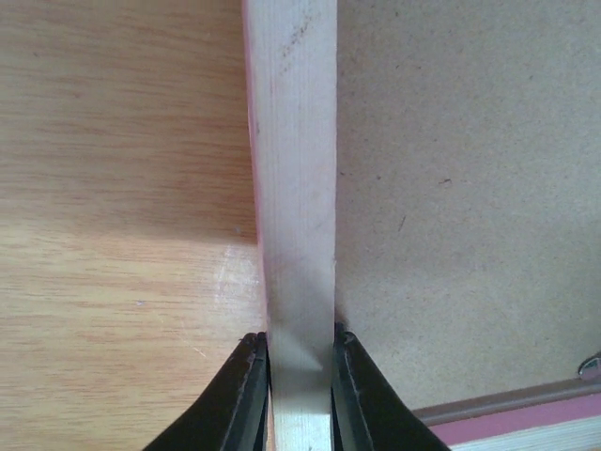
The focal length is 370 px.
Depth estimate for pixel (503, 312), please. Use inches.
5.5
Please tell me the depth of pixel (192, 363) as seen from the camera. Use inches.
5.4
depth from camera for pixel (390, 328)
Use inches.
5.3
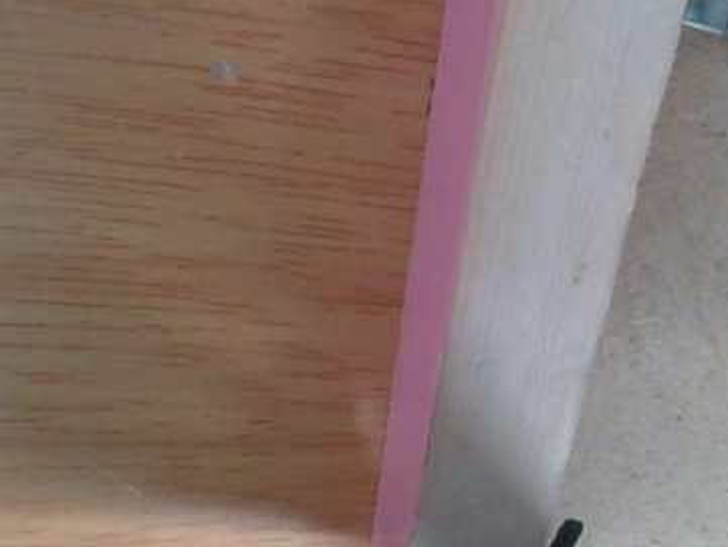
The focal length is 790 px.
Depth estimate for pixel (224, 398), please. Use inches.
3.7
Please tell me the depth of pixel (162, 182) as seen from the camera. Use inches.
3.2
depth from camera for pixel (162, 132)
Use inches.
3.1
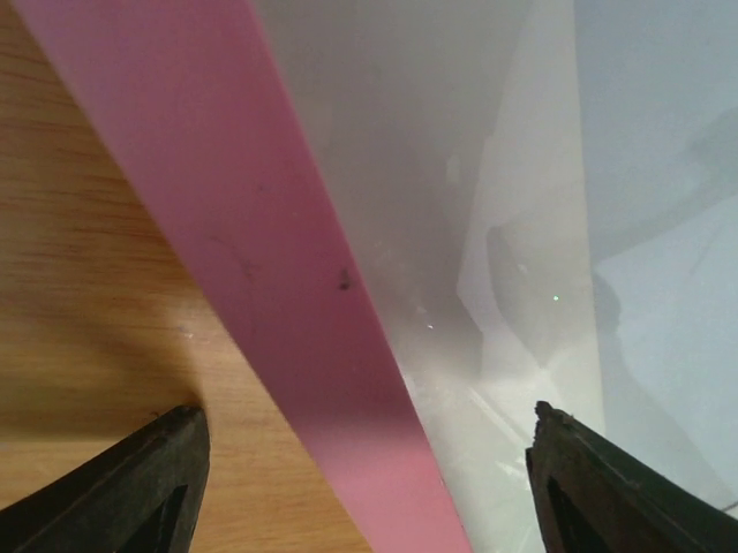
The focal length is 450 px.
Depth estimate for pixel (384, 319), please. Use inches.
3.8
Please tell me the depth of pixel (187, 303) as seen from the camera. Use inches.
3.3
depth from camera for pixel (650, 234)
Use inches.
4.1
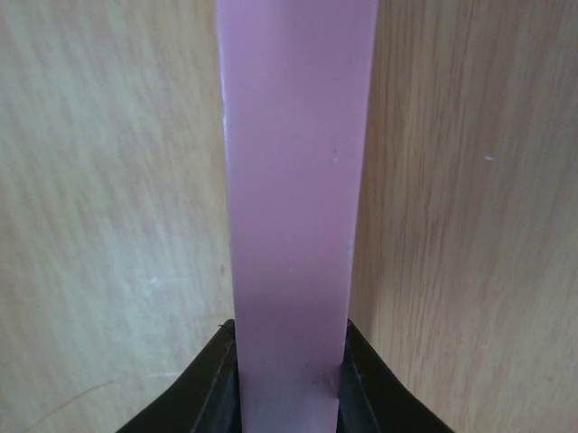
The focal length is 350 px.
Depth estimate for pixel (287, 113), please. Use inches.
2.0
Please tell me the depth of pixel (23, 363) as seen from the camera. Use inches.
4.5
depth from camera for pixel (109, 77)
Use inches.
3.2
